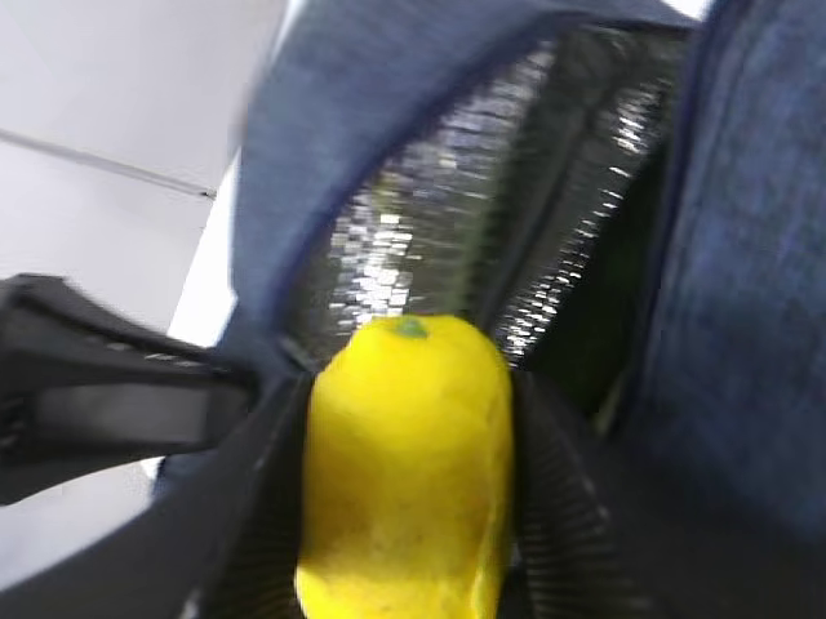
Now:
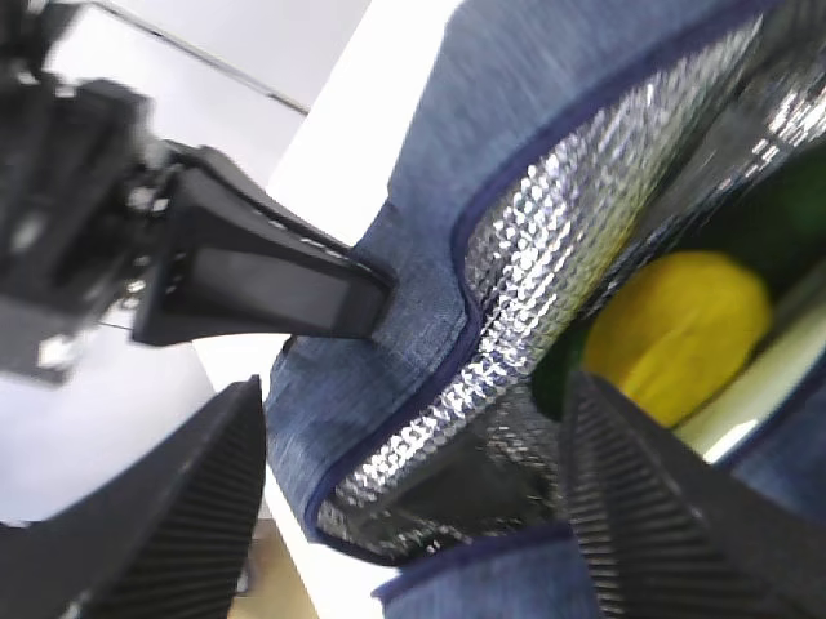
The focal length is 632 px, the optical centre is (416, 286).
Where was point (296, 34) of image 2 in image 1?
[201, 125]
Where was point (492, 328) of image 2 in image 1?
hidden
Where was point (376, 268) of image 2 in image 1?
[236, 368]
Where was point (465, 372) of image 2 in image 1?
hidden
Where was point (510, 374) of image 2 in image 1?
hidden
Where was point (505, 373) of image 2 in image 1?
hidden
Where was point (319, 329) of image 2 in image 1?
[188, 444]
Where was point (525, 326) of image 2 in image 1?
hidden
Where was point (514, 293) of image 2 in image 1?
hidden
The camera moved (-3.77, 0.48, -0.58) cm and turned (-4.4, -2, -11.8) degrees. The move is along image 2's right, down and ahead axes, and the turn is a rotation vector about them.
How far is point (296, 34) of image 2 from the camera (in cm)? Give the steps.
Same point in image 1: (201, 125)
Lens distortion: small
With the camera's turn undone = (201, 125) rotated by (4.4, 2, 11.8) degrees = (263, 35)
Disparity in x = 263 − 296 = -33 px
Pixels from centre = 263 − 416 = -153 px
Depth = (focal length × move right − pixels from centre × move ahead) ÷ disparity = (632 × (-3.77) − (-153) × (-0.58)) ÷ (-33) = (-2382.64 − 88.74) ÷ (-33) = -2471.38 ÷ (-33) = 74.9 cm
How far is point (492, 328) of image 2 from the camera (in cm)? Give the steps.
Same point in image 1: hidden, so can't triangulate
Estimated depth ≈ 18.1 cm
